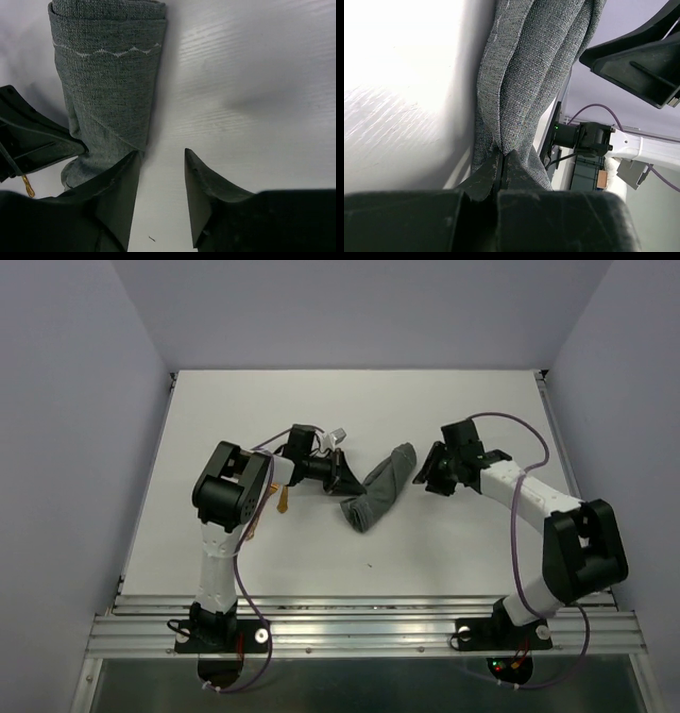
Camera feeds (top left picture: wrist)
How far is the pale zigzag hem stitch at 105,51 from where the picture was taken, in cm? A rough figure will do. About 15cm.
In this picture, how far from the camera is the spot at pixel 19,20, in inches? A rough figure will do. About 10in.
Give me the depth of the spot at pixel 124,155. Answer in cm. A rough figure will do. About 22cm.
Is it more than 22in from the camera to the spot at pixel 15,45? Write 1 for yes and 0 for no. 0
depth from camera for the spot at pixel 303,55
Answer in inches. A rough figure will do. About 6in.
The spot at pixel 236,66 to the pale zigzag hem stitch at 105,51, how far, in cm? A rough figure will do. About 10cm.
